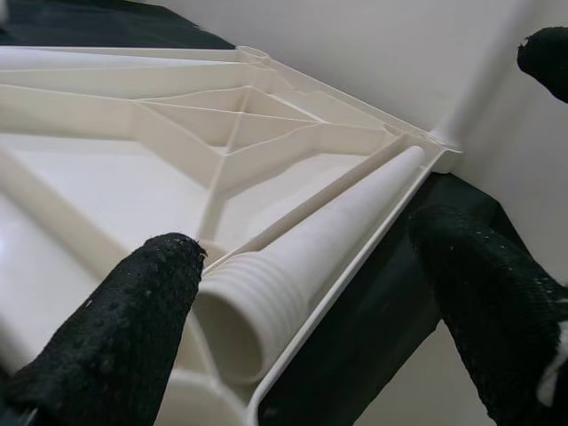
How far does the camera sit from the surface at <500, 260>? 6.8cm or so.
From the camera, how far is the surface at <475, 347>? 7.1cm from the camera.
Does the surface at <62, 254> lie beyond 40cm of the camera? no
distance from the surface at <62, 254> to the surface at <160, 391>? 13.0cm
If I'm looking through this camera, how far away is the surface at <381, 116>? Close to 48.1cm.
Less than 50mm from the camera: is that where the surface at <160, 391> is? no
